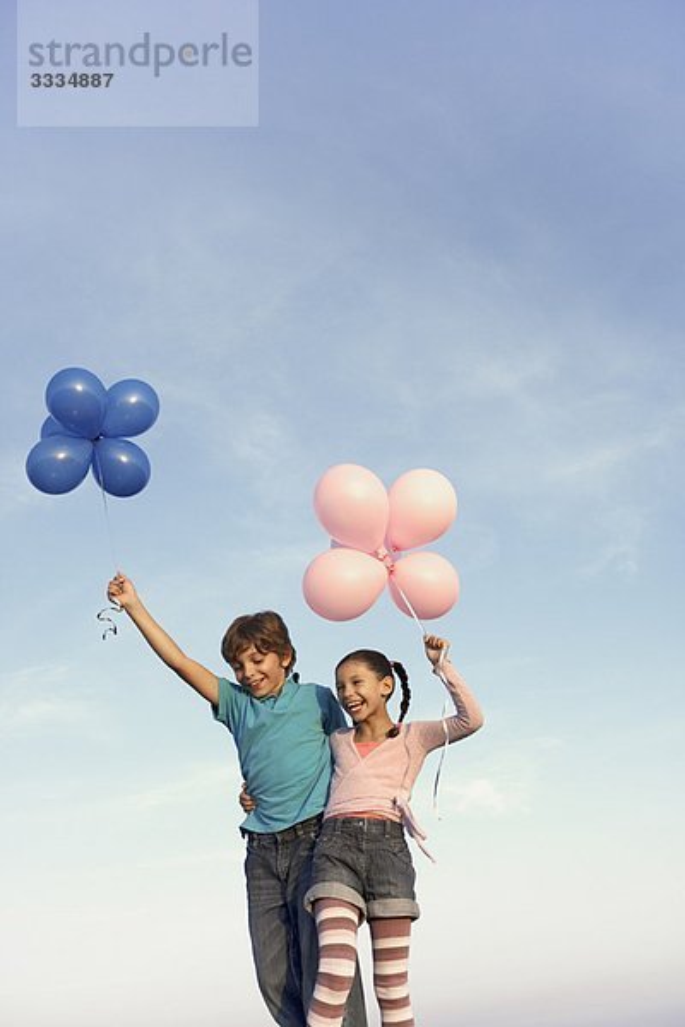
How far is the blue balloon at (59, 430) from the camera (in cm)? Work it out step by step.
Edges: (41, 435), (80, 435)
Actual size ≈ 20.4 cm
Size in pixels = 80 − 41 = 39 px
Focal length ≈ 1230 px
Depth = focal length × actual size / size in pixels = 1230 × 20.4 / 39 = 643.4 cm
